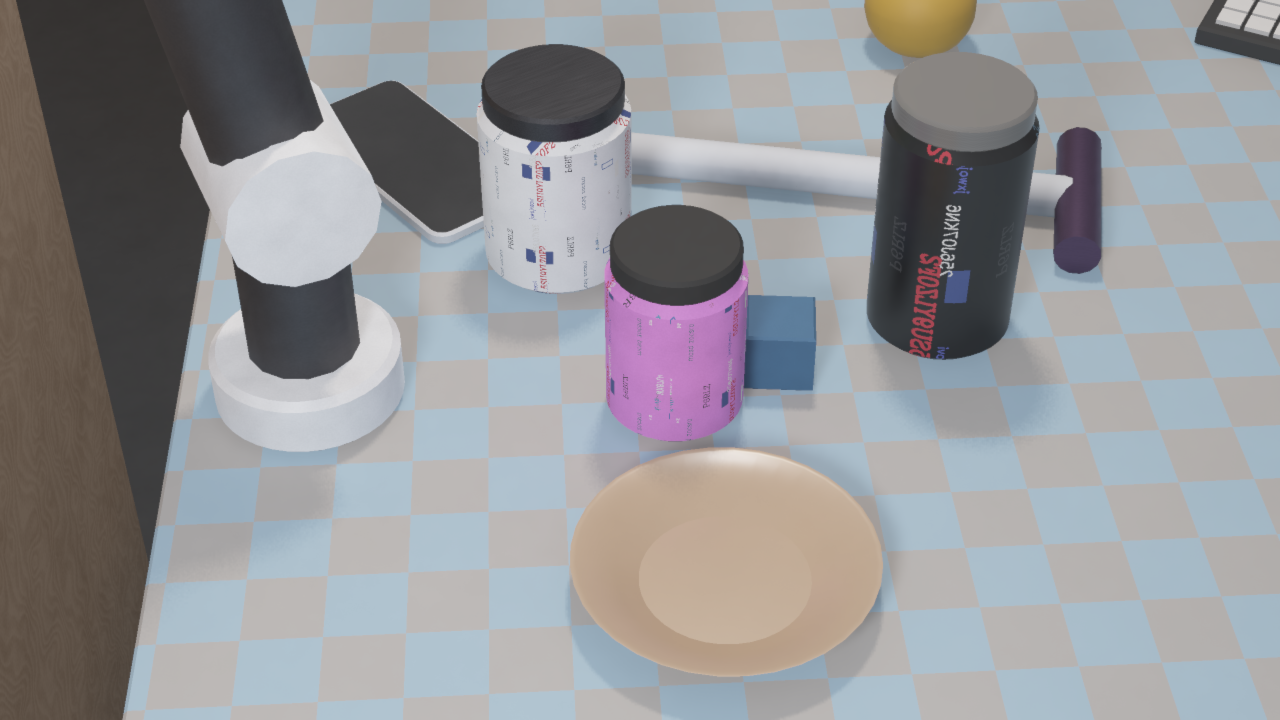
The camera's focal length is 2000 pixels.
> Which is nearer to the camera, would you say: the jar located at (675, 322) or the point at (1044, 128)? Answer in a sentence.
It looks like the jar located at (675, 322) is nearer.
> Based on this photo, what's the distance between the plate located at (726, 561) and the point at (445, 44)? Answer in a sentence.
I'd say 0.503 m.
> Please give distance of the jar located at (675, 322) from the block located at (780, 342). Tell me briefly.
Just about 0.088 m.
